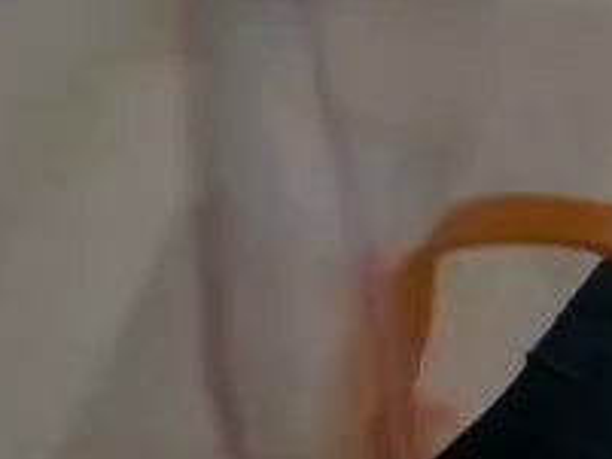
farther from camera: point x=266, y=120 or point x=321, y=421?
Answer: point x=266, y=120
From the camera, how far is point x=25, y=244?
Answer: about 33 cm
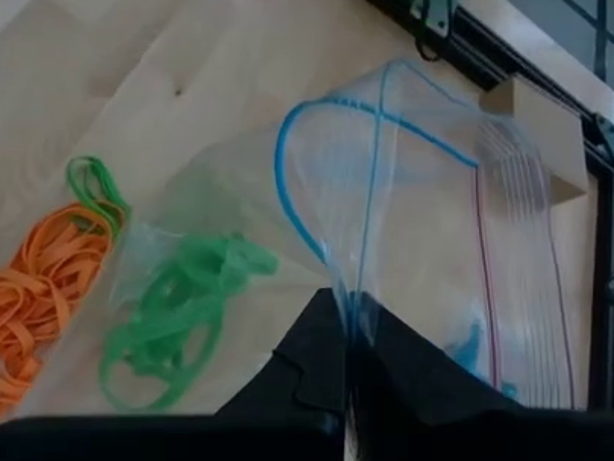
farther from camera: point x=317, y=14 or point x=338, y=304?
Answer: point x=317, y=14
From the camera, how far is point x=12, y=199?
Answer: about 30 cm
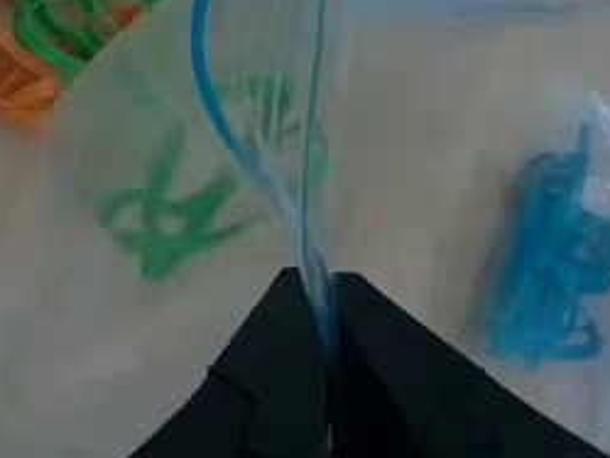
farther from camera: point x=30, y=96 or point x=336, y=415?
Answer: point x=30, y=96
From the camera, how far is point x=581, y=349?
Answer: about 41 cm
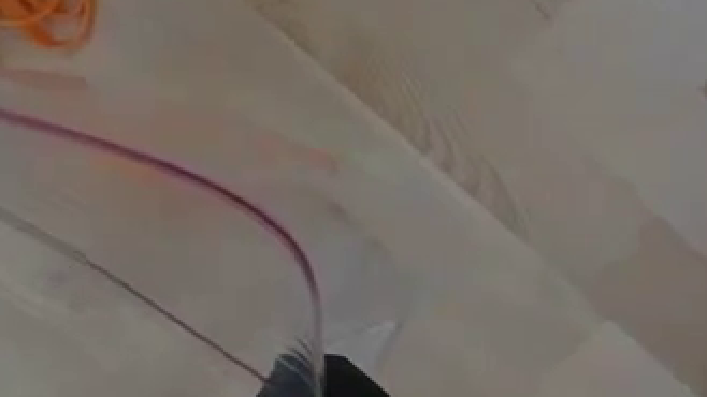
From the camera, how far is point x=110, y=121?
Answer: about 25 cm
